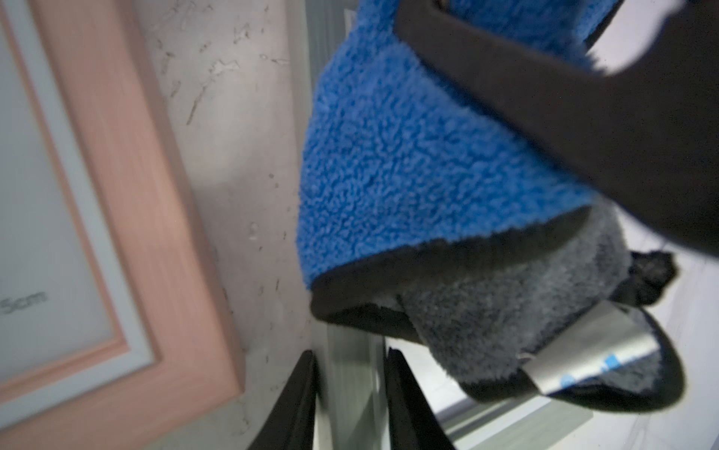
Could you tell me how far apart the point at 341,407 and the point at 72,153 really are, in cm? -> 10.7
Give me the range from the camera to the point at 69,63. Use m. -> 0.070
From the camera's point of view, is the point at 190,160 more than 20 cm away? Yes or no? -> No
